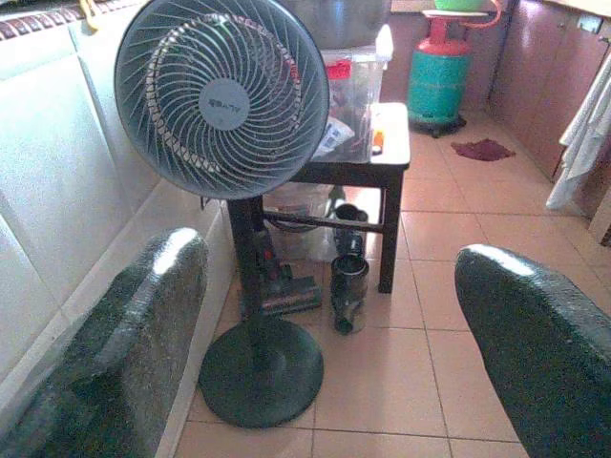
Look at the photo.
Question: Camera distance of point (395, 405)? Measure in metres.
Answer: 0.852

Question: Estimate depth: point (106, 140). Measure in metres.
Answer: 0.522

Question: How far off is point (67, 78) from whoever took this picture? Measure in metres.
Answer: 0.449

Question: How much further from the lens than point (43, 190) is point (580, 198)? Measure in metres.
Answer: 0.980

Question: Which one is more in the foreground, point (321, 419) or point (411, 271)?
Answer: point (321, 419)

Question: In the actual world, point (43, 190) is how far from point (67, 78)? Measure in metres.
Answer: 0.137

